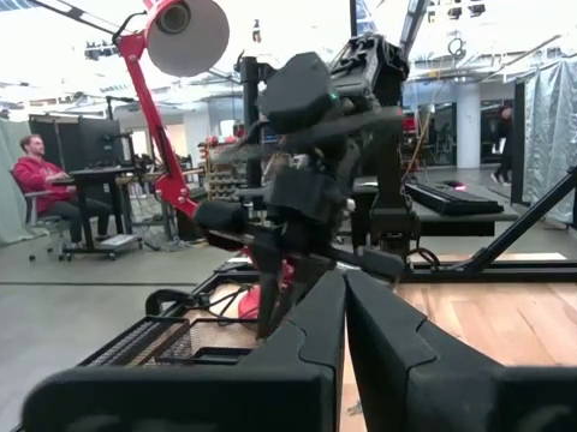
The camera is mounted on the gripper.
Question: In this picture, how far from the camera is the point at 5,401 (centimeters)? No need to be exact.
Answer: I'd say 166 cm.

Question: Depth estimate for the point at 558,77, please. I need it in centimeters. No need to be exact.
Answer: It's 342 cm away.

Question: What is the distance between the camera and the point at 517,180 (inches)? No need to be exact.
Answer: It's roughly 152 in from the lens.

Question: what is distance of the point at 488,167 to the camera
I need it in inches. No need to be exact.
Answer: Depth: 163 in.

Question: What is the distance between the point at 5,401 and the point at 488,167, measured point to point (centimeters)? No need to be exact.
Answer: I get 438 cm.

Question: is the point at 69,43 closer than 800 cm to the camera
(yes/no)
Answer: yes

